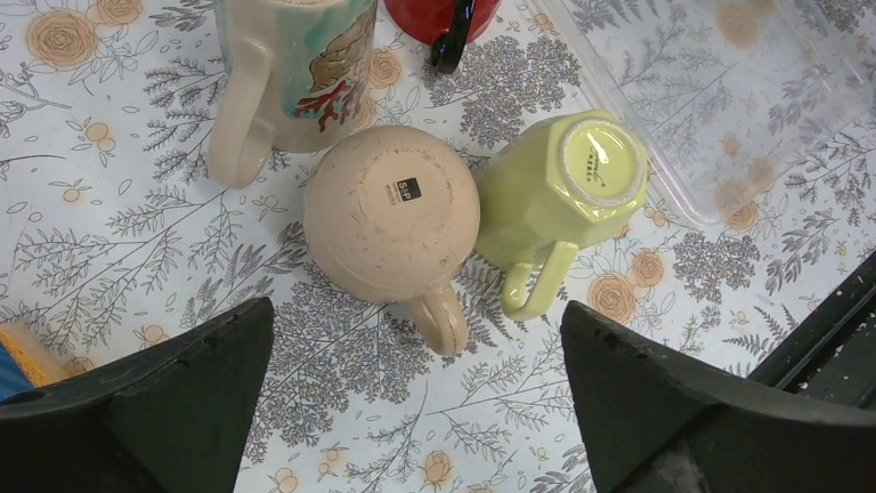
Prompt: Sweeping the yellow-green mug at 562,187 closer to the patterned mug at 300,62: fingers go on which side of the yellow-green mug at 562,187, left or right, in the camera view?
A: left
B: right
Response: B

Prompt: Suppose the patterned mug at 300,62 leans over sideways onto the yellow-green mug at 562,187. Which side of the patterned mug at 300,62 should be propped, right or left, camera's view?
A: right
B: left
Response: A

